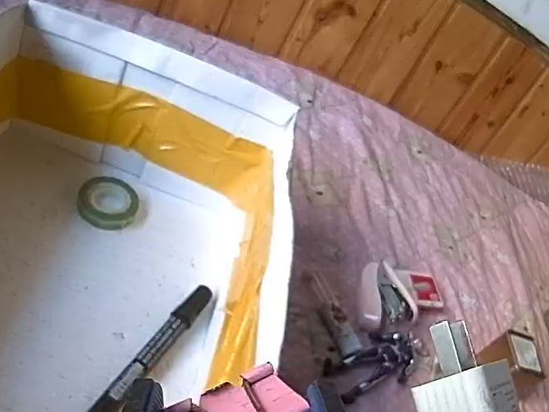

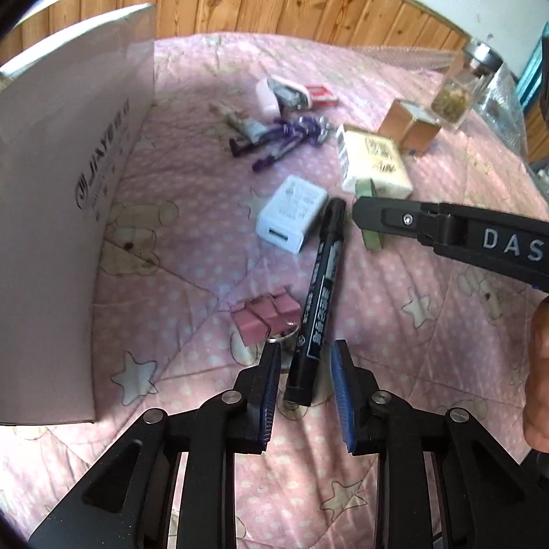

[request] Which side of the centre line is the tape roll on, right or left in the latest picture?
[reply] Right.
